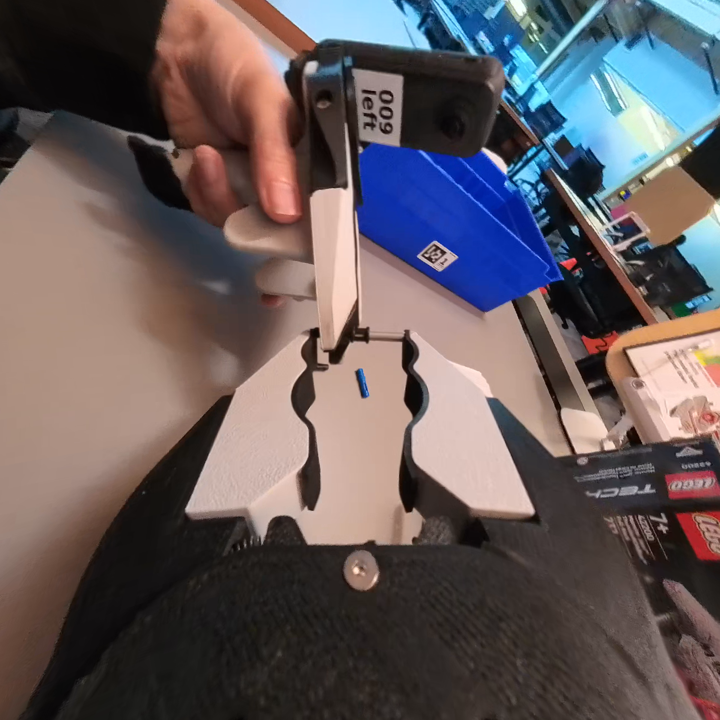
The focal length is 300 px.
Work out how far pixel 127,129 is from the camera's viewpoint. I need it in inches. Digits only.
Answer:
7.2
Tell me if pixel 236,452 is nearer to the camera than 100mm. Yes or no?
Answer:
Yes
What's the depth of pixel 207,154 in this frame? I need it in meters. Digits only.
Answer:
0.151
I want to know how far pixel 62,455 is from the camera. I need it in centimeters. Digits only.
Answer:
12.7
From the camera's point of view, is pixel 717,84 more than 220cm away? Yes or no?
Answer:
Yes
